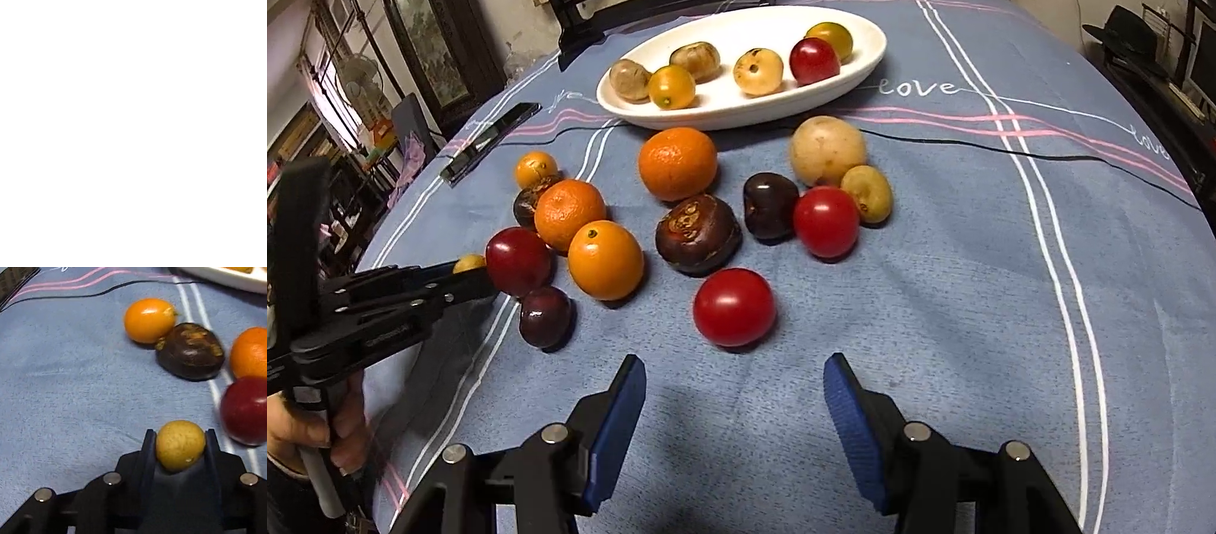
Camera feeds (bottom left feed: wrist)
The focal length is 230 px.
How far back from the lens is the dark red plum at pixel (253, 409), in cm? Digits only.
10.4
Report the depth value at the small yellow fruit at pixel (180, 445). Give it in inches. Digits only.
4.3
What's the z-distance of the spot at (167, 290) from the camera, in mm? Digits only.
192
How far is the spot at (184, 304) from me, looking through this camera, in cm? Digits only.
18.6
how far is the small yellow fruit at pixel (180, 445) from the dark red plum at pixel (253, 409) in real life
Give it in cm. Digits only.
4.1
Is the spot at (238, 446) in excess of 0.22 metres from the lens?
No.
